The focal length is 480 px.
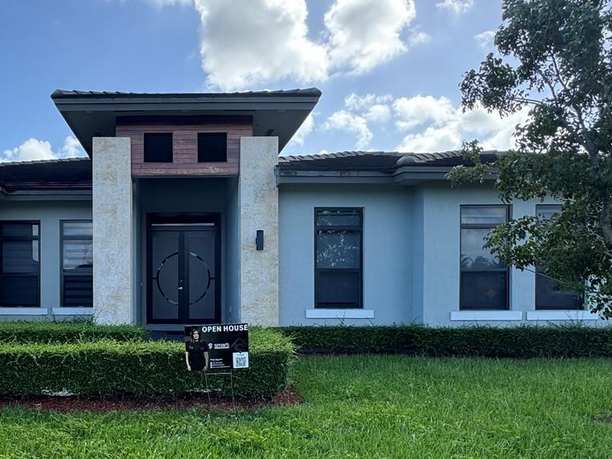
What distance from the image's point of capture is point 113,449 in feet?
12.3

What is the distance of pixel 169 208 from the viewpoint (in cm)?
1115

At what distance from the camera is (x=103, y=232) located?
28.1ft

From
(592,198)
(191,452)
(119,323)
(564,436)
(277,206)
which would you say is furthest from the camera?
(277,206)

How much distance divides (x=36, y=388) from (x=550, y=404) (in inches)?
245

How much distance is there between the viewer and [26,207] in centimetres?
994

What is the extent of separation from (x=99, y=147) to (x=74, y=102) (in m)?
0.92

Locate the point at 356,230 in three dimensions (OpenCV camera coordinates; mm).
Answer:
(846, 89, 10905)

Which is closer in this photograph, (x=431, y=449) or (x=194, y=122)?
(x=431, y=449)

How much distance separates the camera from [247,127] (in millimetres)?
9770

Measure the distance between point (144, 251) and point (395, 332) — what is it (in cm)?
577

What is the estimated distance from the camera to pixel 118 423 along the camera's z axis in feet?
14.7

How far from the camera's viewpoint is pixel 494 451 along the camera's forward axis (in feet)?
15.1

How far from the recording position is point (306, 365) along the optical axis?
827cm

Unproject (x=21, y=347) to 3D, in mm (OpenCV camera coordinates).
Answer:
(-3561, 1448, 5166)

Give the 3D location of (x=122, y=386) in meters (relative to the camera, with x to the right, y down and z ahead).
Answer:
(-2.24, 1.90, 5.28)

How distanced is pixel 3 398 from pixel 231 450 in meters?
3.28

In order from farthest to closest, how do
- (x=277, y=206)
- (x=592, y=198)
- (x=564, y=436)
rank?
1. (x=277, y=206)
2. (x=592, y=198)
3. (x=564, y=436)

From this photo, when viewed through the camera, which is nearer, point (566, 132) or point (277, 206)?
point (566, 132)

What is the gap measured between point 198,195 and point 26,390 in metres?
6.89

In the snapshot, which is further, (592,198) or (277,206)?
(277,206)

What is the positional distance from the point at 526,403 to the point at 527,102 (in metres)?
3.53

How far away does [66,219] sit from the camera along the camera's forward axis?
10.2m
